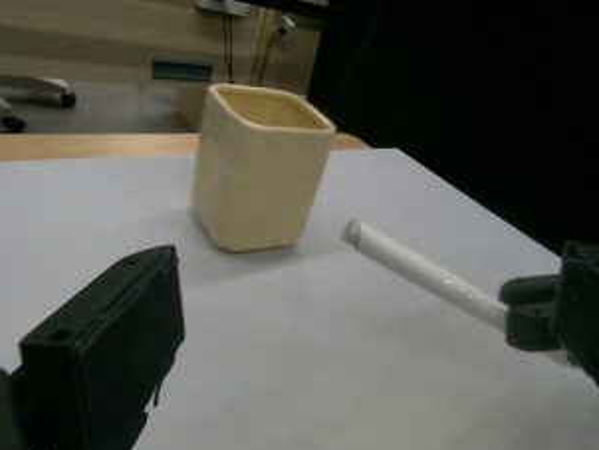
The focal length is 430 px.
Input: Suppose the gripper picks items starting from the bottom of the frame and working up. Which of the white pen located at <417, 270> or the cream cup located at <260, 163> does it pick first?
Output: The white pen
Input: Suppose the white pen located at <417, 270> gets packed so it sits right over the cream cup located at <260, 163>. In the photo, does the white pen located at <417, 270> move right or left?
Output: Left
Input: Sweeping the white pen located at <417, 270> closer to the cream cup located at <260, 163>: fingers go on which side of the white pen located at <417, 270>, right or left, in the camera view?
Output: Right
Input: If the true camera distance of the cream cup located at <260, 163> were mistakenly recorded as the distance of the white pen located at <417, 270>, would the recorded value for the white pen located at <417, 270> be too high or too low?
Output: Too high
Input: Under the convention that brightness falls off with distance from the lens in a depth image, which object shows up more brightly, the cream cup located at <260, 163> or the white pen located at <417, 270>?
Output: The white pen
